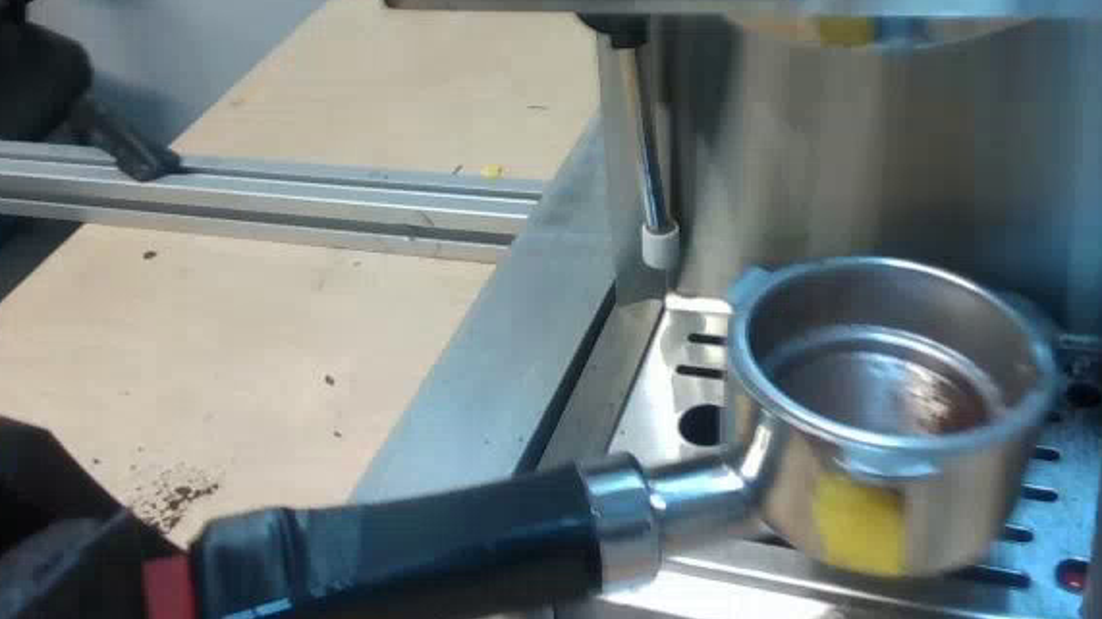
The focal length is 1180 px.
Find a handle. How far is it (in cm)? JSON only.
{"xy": [300, 587], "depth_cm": 21.0}
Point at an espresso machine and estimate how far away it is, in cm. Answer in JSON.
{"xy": [902, 41], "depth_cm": 24.3}
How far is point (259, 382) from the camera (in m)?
0.516
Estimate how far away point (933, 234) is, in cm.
37.9
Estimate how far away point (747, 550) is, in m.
0.339
